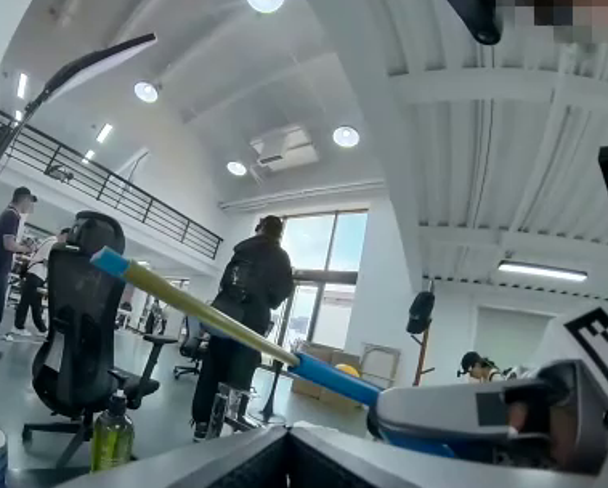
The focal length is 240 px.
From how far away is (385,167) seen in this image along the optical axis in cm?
199.6

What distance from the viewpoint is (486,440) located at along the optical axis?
82 millimetres

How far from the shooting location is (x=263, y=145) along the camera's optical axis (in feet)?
18.401

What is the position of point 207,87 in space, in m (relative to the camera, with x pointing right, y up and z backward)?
(-1.926, 3.398, -4.726)

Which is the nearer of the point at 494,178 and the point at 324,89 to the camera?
the point at 494,178

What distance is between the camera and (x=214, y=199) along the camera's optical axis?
6.952 m

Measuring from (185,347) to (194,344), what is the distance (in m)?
0.154

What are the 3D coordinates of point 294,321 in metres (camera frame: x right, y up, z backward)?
(-0.209, -1.753, -5.279)

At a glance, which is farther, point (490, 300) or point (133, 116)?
point (133, 116)

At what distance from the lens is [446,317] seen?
3979 mm

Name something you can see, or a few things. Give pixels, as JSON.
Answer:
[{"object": "squeegee", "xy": [204, 315]}]

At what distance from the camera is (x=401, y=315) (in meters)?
4.276

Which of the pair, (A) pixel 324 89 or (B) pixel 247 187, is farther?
(B) pixel 247 187

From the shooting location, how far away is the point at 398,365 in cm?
385.9

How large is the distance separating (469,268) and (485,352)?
1.535 metres

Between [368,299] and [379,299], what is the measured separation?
0.734 ft

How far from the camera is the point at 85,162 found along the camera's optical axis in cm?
421.0

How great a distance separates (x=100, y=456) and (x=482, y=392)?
44.1 cm
